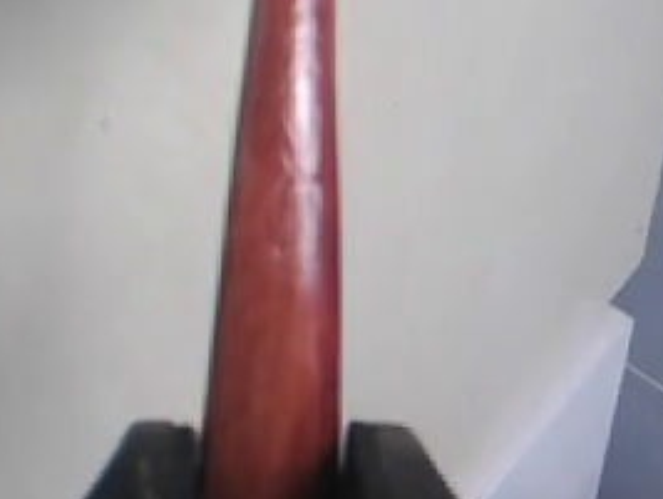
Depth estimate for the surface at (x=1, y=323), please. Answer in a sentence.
The surface at (x=1, y=323) has a depth from the camera of 25.8cm.
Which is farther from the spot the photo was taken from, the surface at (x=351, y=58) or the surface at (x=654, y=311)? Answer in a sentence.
In terms of distance to the camera, between the surface at (x=351, y=58) and the surface at (x=654, y=311) the larger belongs to the surface at (x=654, y=311).
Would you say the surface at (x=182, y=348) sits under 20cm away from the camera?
Nope.
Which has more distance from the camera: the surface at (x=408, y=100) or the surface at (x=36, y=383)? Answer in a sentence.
From the camera's viewpoint, the farther of the surface at (x=36, y=383) and the surface at (x=408, y=100) is the surface at (x=408, y=100).
